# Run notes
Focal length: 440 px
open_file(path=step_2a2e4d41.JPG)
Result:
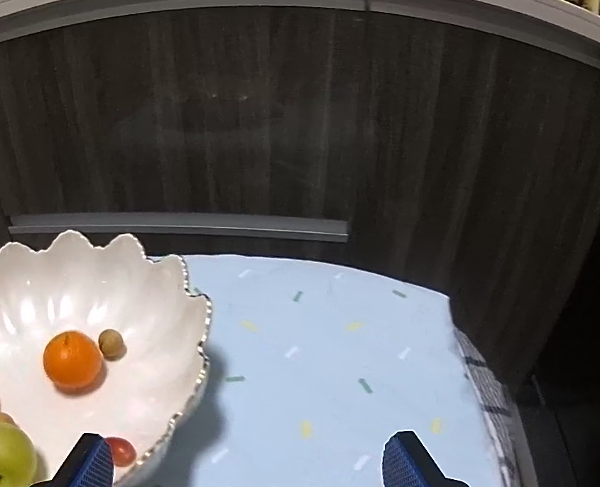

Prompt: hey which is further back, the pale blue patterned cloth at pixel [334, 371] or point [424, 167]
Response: point [424, 167]

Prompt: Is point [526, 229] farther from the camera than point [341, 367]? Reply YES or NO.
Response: YES

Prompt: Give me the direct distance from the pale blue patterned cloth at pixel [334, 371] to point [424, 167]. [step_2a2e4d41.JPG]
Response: 366 millimetres

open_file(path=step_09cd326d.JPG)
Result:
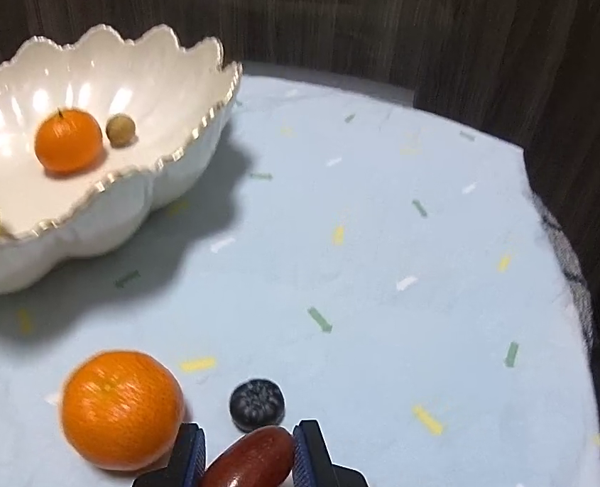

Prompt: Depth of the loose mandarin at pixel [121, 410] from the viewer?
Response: 126 millimetres

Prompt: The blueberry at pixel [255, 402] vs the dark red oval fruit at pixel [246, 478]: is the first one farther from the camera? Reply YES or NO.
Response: YES

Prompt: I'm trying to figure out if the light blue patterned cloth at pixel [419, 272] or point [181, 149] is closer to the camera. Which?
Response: point [181, 149]

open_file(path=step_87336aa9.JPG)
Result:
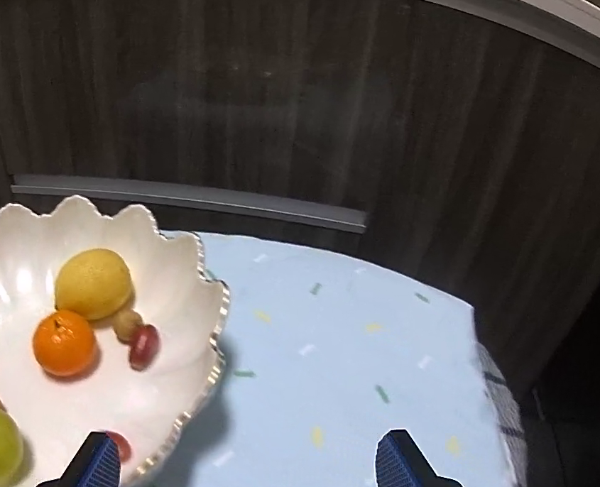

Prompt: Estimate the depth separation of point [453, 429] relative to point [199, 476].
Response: 46 millimetres

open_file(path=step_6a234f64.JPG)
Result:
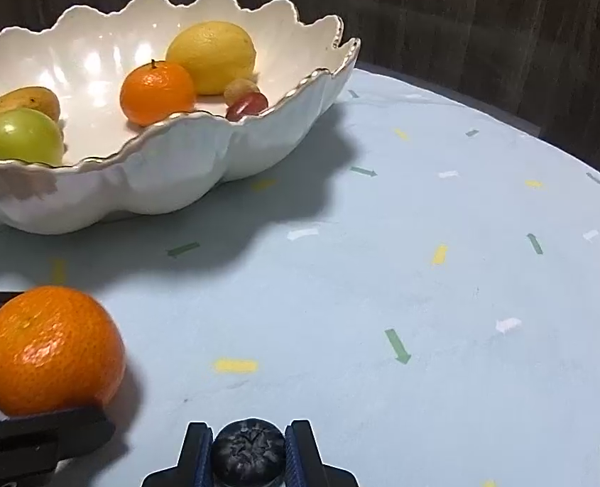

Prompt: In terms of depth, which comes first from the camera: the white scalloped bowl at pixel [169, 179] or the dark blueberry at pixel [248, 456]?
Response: the dark blueberry

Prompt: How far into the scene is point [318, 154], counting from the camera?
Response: 255 millimetres

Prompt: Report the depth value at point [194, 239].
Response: 192 millimetres

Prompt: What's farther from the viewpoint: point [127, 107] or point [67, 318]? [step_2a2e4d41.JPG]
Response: point [127, 107]

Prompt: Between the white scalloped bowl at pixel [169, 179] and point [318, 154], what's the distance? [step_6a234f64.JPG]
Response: 122 millimetres

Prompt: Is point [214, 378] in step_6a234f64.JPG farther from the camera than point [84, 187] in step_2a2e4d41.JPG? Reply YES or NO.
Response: NO

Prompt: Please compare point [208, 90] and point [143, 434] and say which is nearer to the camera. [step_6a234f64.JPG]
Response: point [143, 434]

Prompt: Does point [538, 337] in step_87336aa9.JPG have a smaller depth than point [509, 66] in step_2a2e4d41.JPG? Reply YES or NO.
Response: NO

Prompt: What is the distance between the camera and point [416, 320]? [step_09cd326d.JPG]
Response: 202 millimetres

